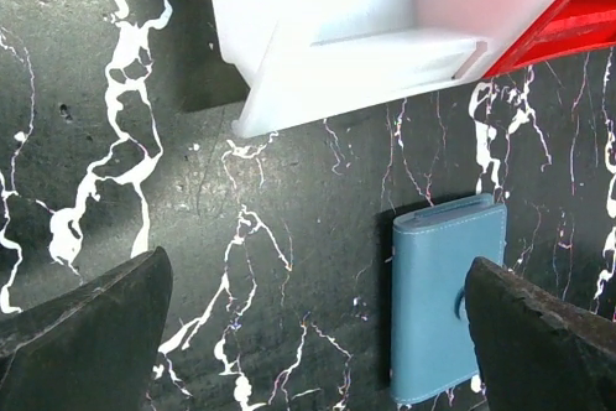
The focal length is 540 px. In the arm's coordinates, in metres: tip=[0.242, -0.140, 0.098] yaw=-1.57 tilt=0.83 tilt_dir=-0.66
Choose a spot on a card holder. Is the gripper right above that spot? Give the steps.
Card holder: at (443, 296)
Spot straight below the gripper: (199, 195)
Offset right in the image ≈ 0.123 m
Offset up in the image ≈ -0.068 m
Image right, in the arm's axes = (cos(yaw), sin(yaw)) = (cos(-1.57), sin(-1.57)) = (0.001, -1.000)
Image up, in the arm's axes = (-sin(yaw), cos(yaw)) = (1.000, 0.001)
Move = offset right · image right + offset up · image up = 0.123 · (0.001, -1.000) + (-0.068) · (1.000, 0.001) = (-0.068, -0.123) m
Goal = tip + move = (0.242, -0.140) + (-0.068, -0.123) = (0.174, -0.263) m
Distance to move = √((-0.068)² + (-0.123)²) = 0.141 m
Lined up (within 0.02 m)? 0.141 ≥ 0.02, so no
